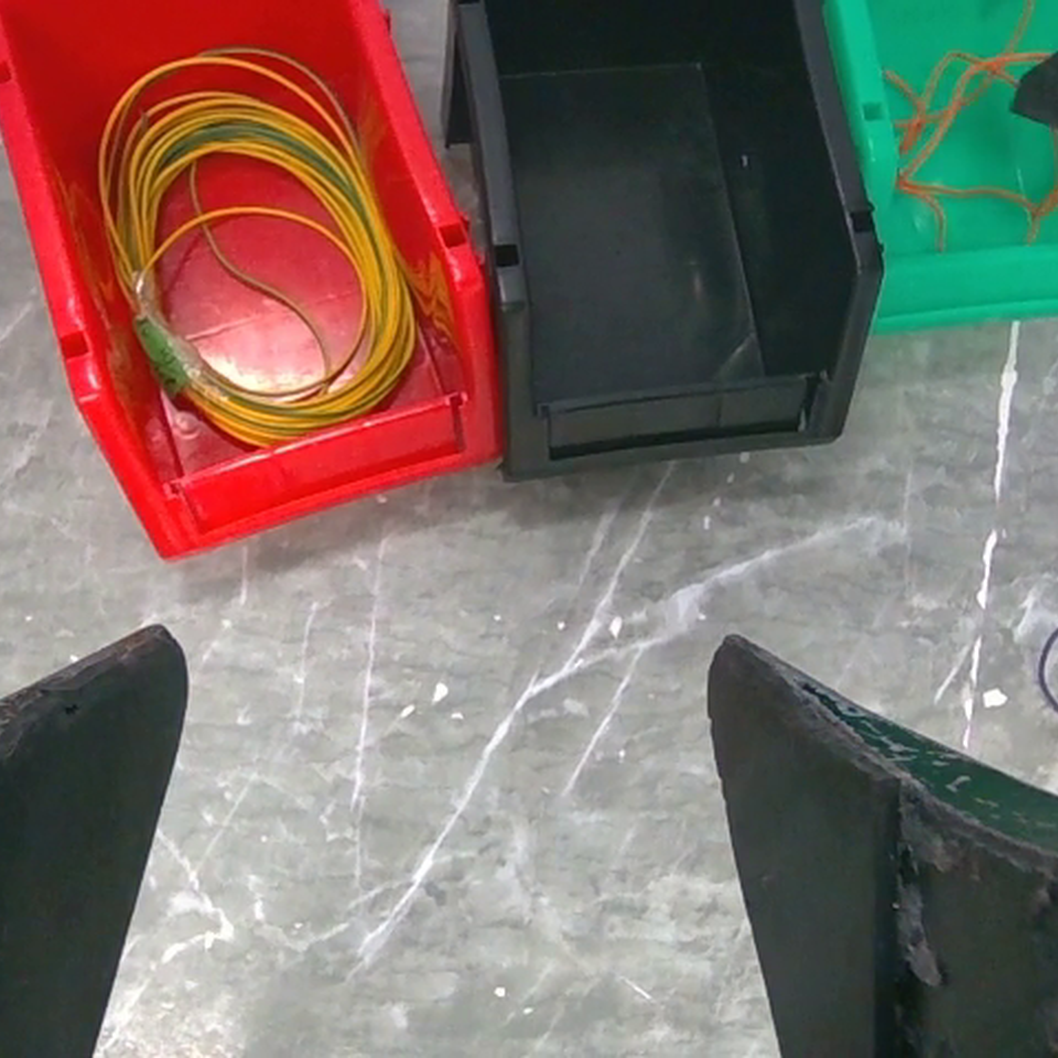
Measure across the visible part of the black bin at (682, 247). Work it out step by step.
Real size ≈ 12.0 cm
Edge pixels: (483, 240), (864, 193)
Apparent size = sqrt((864 - 483)^2 + (240 - 193)^2) = 384 px
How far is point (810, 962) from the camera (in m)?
0.10
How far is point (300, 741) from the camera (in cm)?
32.8
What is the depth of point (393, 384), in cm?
34.3
